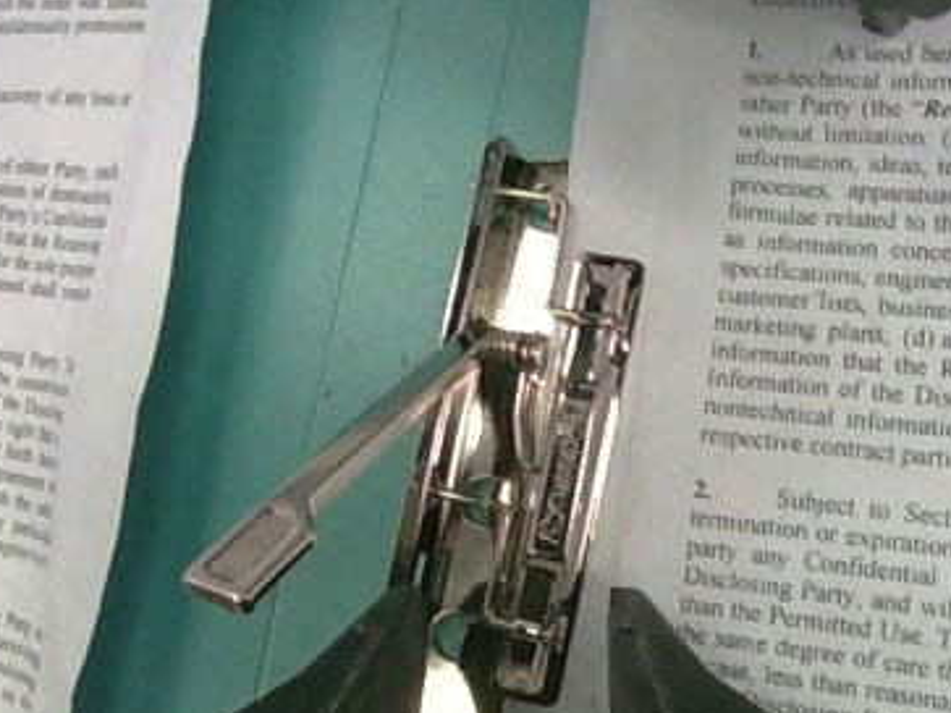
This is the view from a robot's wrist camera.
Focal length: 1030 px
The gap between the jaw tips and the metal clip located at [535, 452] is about 1.1 inches.
